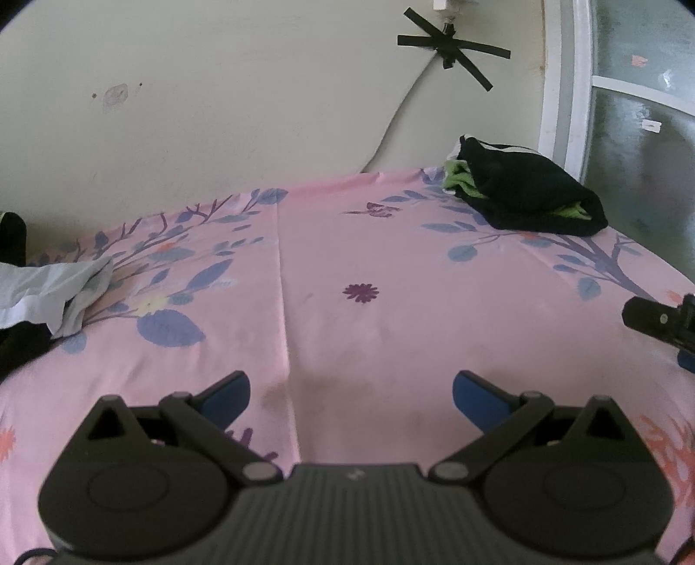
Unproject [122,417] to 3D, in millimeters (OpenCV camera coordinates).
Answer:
(-64, 33, 68)

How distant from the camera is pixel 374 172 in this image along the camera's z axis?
493 millimetres

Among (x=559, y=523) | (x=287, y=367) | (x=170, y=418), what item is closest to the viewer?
(x=559, y=523)

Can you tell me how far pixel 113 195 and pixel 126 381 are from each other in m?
0.366

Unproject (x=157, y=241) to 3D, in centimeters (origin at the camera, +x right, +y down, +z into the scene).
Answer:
(-25.4, -7.1, 35.5)

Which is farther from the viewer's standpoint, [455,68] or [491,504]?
[455,68]

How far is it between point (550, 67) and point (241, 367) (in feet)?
2.406

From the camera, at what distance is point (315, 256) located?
0.964 ft

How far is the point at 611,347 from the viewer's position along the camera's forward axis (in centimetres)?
17.8

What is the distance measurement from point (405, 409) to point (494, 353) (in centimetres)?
7.1

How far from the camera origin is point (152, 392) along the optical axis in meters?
0.159

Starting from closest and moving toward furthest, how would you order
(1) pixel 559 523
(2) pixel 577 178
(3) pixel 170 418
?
1. (1) pixel 559 523
2. (3) pixel 170 418
3. (2) pixel 577 178

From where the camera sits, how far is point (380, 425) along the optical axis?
0.148 m

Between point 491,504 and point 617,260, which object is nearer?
point 491,504

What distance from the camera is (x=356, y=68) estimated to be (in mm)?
390

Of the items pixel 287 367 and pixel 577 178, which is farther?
pixel 577 178

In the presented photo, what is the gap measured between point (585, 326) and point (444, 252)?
14.7cm

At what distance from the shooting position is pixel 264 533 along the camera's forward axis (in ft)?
0.133

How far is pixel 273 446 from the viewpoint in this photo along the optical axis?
0.137m

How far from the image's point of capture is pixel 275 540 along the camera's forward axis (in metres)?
0.039

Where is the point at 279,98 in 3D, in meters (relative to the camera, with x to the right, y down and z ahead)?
(-0.105, -0.281, 0.385)

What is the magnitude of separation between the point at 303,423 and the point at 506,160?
41.6 centimetres

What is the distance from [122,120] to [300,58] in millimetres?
271
